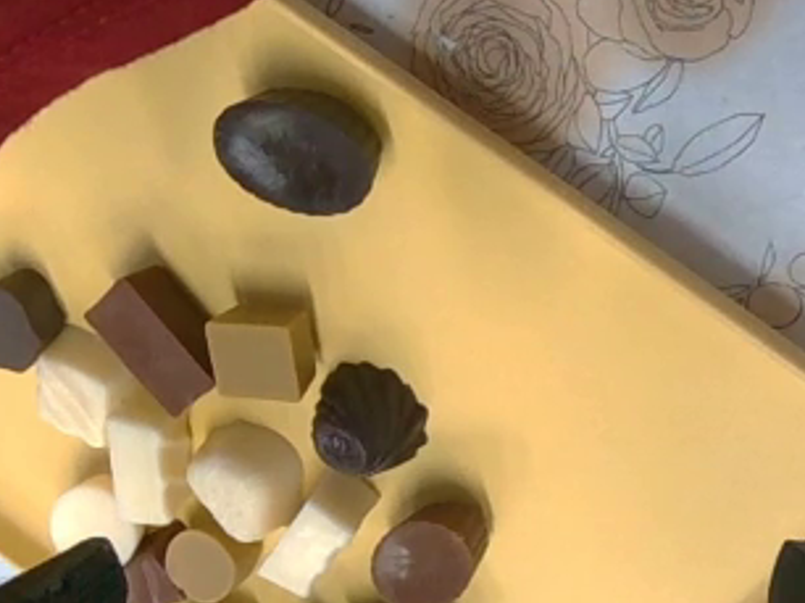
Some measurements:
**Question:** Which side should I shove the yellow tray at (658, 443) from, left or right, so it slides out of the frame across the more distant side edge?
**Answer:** right

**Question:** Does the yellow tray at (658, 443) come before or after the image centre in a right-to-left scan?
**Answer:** before

